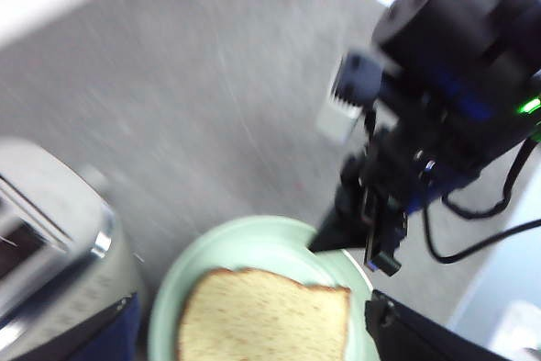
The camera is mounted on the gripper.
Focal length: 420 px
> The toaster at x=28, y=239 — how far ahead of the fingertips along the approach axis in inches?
6.9
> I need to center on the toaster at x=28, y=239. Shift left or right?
left
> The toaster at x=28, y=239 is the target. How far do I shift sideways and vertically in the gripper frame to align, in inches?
left: 6.7, then down: 2.0
